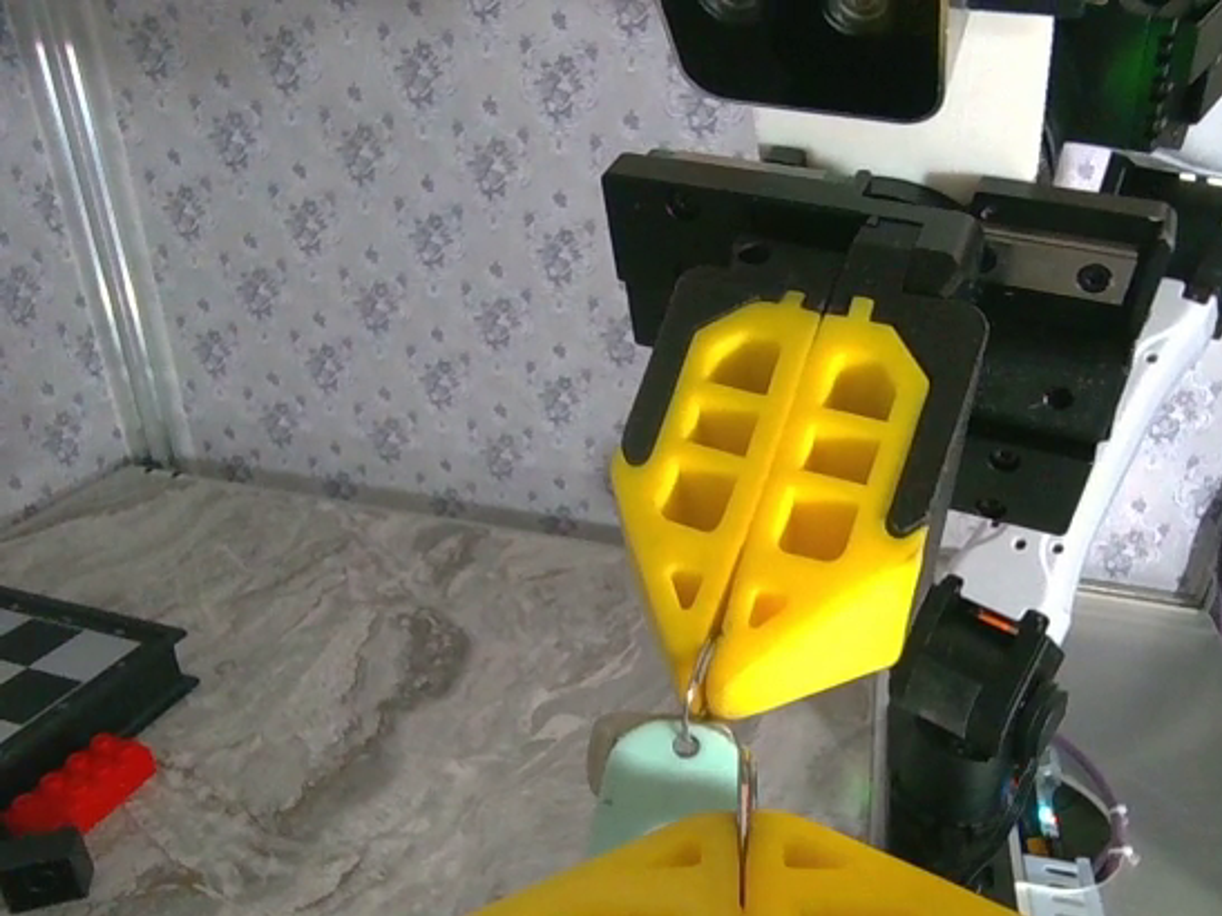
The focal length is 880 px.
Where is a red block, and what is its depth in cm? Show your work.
Position in the image: (101, 776)
Endpoints: (61, 768), (101, 819)
Apparent size = sqrt((101 - 61)**2 + (819 - 768)**2) = 65 px
True size ~ 3.5 cm
Distance = focal length * true size / apparent size = 880 * 3.5 / 65 = 47.4 cm
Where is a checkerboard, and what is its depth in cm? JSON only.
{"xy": [86, 671], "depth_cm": 51.3}
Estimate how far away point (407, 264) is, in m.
0.77
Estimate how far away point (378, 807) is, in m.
0.50
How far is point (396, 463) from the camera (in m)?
0.87
